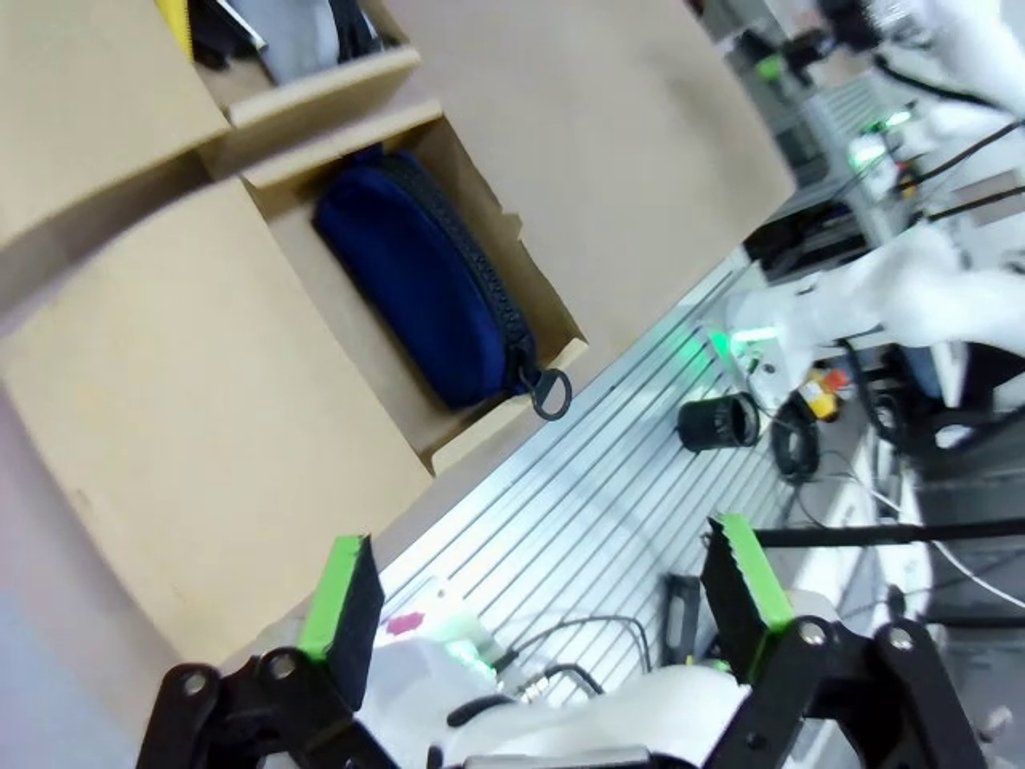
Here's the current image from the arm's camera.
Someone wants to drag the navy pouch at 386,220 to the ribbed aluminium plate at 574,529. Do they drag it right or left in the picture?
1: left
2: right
2
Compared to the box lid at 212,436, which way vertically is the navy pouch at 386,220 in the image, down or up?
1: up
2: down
1
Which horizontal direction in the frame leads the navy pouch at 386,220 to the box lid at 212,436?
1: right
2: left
2
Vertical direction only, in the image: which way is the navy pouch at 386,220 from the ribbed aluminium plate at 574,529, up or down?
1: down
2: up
2
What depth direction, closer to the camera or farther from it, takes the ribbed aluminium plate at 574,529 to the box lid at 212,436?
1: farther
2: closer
2
